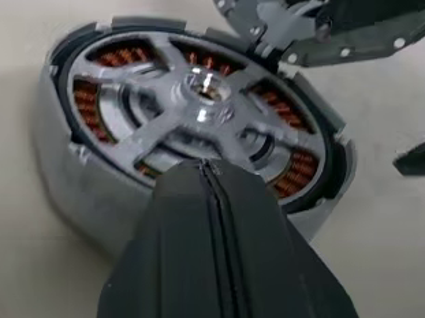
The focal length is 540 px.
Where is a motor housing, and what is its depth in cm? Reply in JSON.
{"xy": [61, 146], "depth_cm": 13.7}
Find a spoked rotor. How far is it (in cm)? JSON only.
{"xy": [197, 90], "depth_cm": 15.6}
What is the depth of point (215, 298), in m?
0.061
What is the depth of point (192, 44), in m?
0.177
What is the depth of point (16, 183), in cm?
14.9
